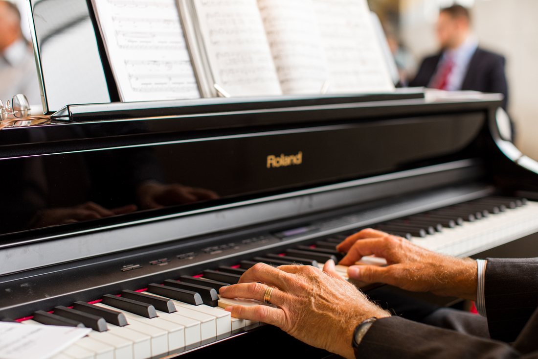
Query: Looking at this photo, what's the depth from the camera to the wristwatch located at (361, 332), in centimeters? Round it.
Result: 67 cm
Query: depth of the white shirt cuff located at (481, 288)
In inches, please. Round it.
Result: 33 in
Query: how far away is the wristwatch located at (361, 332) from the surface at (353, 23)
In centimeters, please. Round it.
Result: 63 cm
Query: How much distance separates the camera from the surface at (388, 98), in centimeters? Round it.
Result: 104 cm
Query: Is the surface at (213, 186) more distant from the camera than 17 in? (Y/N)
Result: Y
